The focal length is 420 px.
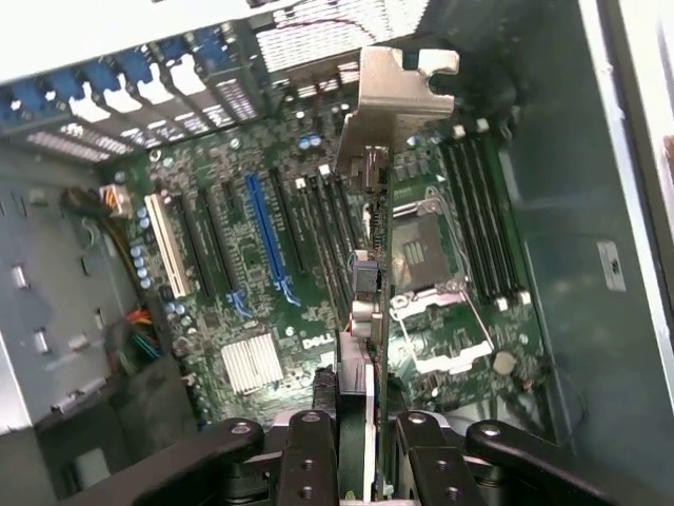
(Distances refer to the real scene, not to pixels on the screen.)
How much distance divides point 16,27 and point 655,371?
36.4 centimetres

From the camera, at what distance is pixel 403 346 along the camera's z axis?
0.36 metres

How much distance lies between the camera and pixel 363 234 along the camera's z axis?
352mm

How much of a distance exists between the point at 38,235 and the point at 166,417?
14.8cm

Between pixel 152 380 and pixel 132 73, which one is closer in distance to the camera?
pixel 132 73

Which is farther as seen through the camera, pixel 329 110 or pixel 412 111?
pixel 329 110

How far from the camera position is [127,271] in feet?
1.14

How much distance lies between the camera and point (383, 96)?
0.10 meters

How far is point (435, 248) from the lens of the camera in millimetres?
355

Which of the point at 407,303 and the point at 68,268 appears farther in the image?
the point at 407,303

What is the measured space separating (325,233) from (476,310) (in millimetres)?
146

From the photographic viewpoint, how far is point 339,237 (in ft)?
1.15

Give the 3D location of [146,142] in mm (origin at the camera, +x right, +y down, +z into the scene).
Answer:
(-150, -91, 327)

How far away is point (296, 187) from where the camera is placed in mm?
348

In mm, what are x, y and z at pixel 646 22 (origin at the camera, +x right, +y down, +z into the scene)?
(152, -115, 201)

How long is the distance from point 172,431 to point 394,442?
0.794ft

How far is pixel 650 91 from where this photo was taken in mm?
202

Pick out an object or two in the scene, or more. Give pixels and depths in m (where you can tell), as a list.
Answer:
- processor socket (425, 253): 0.355 m
- gpu (370, 317)
